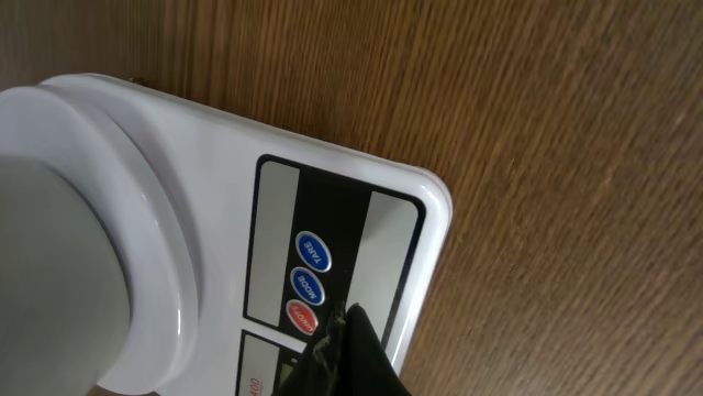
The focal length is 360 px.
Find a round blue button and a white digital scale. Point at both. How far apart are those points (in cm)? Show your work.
Round blue button: pixel (313, 252), depth ≈ 12.1 cm
White digital scale: pixel (269, 226), depth ≈ 12.3 cm
Difference across the image ≈ 1.8 cm
Depth difference = 12.3 - 12.1 = 0.2 cm
Total distance = √(difference across the image² + depth difference²) = √(1.8² + 0.2²) = 1.8 cm
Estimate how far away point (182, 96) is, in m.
0.154
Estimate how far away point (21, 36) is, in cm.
19.7
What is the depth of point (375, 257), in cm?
11.4
